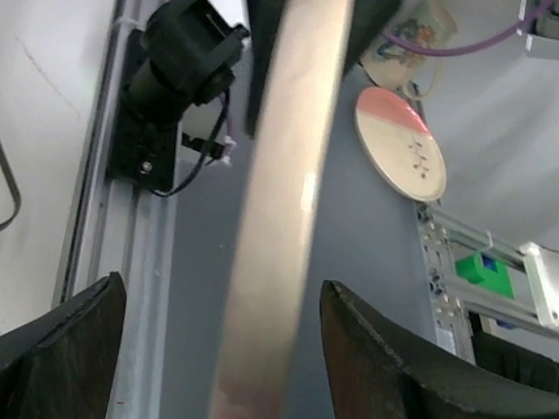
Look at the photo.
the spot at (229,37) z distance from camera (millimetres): 442
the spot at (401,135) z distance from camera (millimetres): 877
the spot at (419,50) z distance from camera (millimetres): 853
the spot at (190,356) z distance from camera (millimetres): 465
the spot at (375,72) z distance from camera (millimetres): 913
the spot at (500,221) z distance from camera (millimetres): 1493
